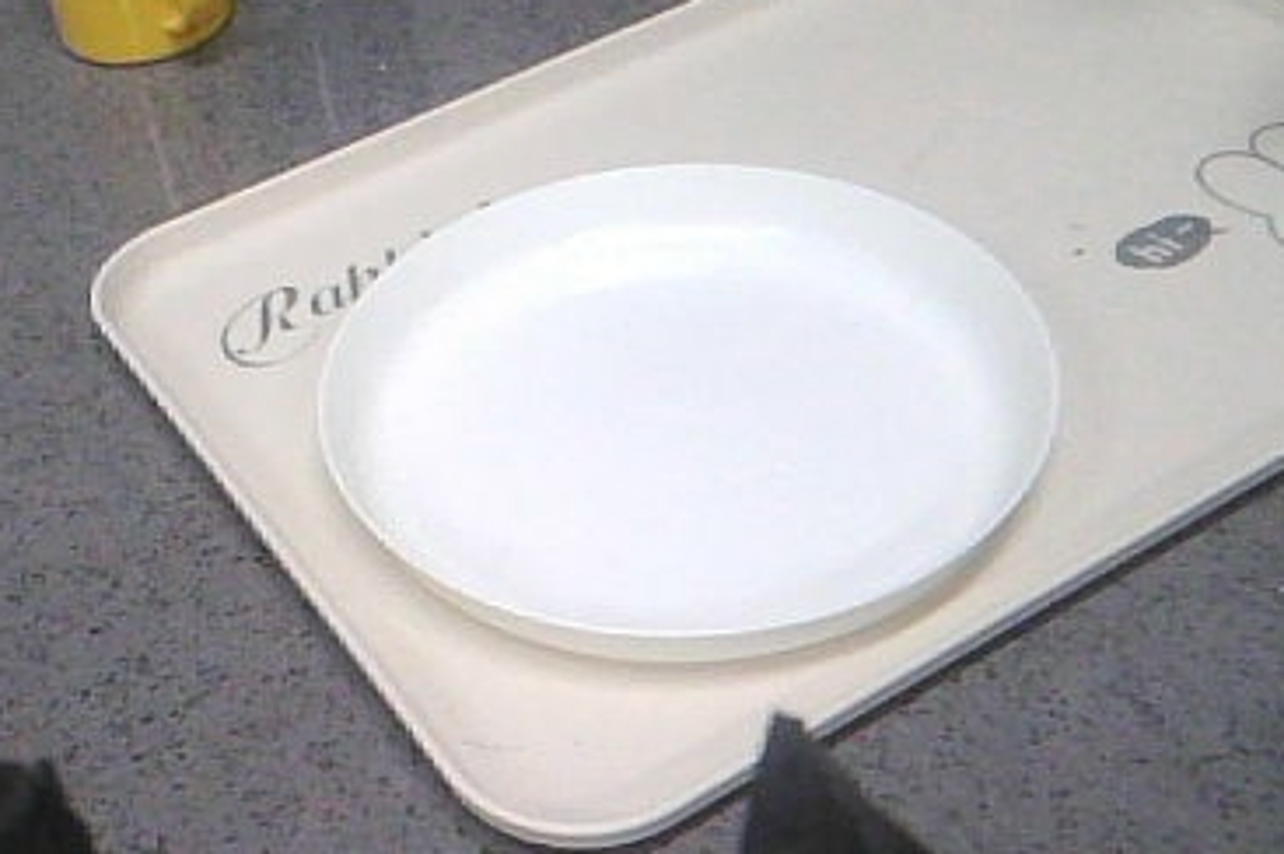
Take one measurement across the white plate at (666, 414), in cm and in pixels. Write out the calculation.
Physical size ~ 18.1 cm
Edges: (320, 413), (1054, 413)
Size in the image = 1054 - 320 = 734 px
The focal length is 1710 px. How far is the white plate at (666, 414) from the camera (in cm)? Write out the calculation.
Distance from the camera = focal length * physical size / size in the image = 1710 * 18.1 / 734 = 42.2 cm
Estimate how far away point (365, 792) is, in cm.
37.4
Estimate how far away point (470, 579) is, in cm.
41.0
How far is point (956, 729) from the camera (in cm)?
36.5
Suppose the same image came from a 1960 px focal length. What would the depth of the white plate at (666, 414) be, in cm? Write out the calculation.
Distance from the camera = focal length * physical size / size in the image = 1960 * 18.1 / 734 = 48.3 cm
